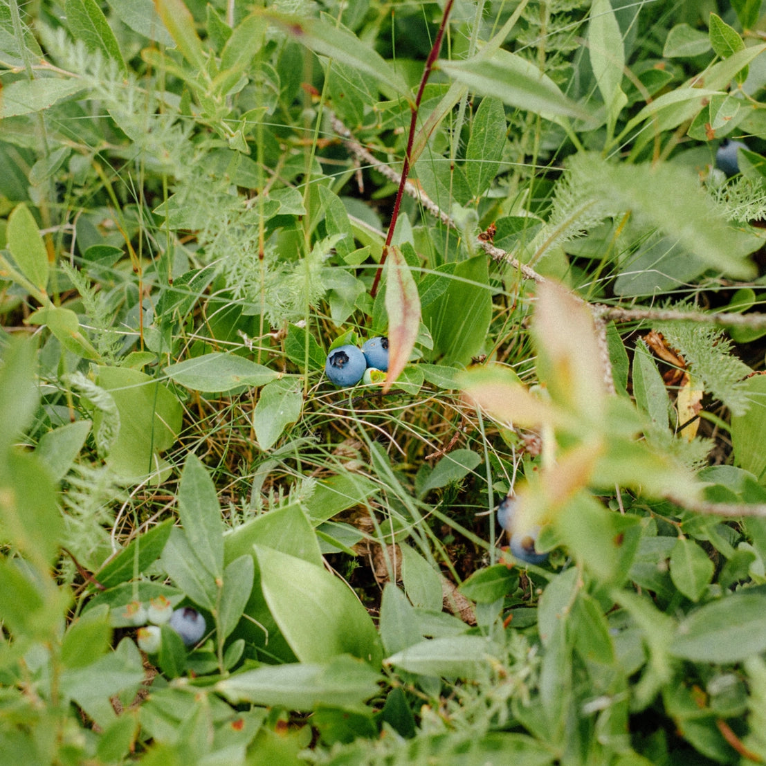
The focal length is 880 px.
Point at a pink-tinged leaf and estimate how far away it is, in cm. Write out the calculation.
Position in the image: (400, 314)
Edges: (385, 392), (398, 248)
Apparent span = sqrt((398 - 385)**2 + (392 - 248)**2) = 145 px
Real span ~ 3.5 cm
Distance = focal length * real span / apparent span = 880 * 3.5 / 145 = 21.2 cm
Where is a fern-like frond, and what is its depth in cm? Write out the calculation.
Position in the image: (710, 360)
Edges: (675, 322), (746, 407)
Apparent span = sqrt((746 - 675)**2 + (407 - 322)**2) = 111 px
Real span ~ 2.7 cm
Distance = focal length * real span / apparent span = 880 * 2.7 / 111 = 21.4 cm
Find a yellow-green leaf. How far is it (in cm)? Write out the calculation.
Position in the image: (28, 247)
Edges: (16, 207), (43, 293)
Apparent span = sqrt((43 - 16)**2 + (293 - 207)**2) = 90 px
Real span ~ 2.1 cm
Distance = focal length * real span / apparent span = 880 * 2.1 / 90 = 20.5 cm
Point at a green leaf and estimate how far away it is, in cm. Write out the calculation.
Position in the image: (304, 685)
Edges: (216, 689), (380, 679)
Apparent span = sqrt((380 - 216)**2 + (689 - 679)**2) = 164 px
Real span ~ 3.3 cm
Distance = focal length * real span / apparent span = 880 * 3.3 / 164 = 17.7 cm
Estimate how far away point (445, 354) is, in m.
0.255
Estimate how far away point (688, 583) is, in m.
0.188
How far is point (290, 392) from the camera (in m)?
0.228
